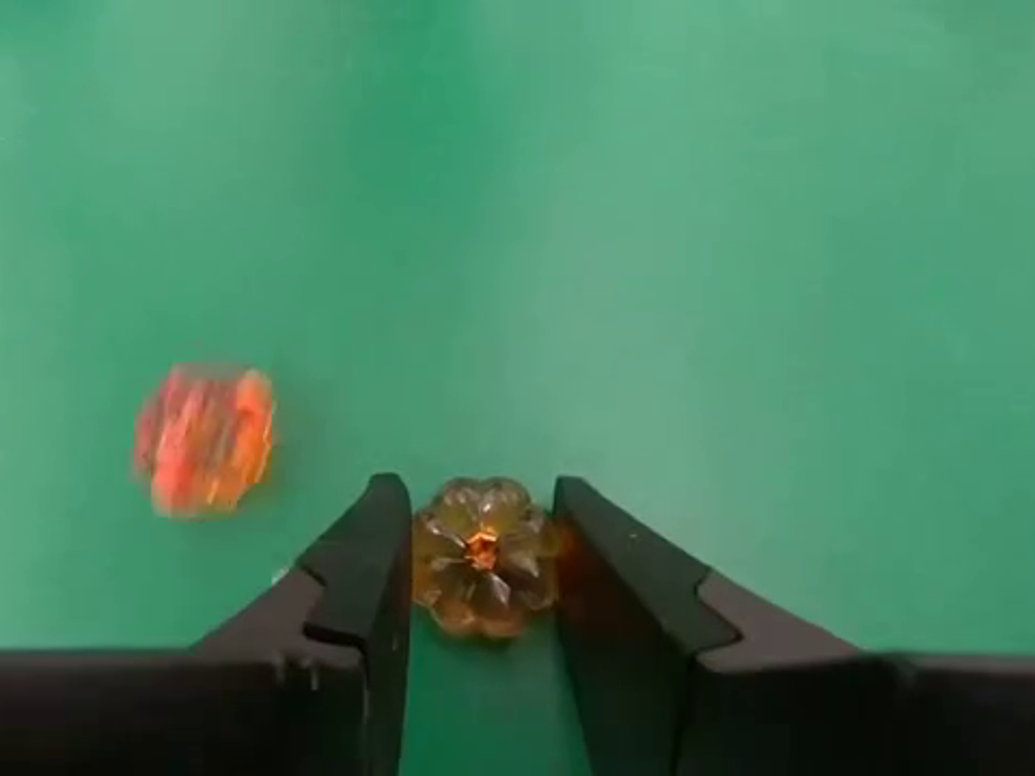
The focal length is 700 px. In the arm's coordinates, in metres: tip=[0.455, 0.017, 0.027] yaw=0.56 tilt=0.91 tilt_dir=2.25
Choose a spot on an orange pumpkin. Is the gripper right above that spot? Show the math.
Orange pumpkin: pixel (479, 555)
Spot straight below the gripper: (489, 513)
Offset right in the image ≈ -0.001 m
Offset up in the image ≈ -0.006 m
Image right, in the arm's axes = (cos(yaw), sin(yaw)) = (cos(0.56), sin(0.56)) = (0.847, 0.531)
Image up, in the arm's axes = (-sin(yaw), cos(yaw)) = (-0.531, 0.847)
Move = offset right × image right + offset up × image up = -0.001 × (0.847, 0.531) + (-0.006) × (-0.531, 0.847) = (0.002, -0.006) m
New position = tip + move = (0.455, 0.017) + (0.002, -0.006) = (0.457, 0.011) m
Distance to move = √(0.002² + (-0.006)²) = 0.006 m
Lined up (within 0.02 m)? 0.006 < 0.02, so yes
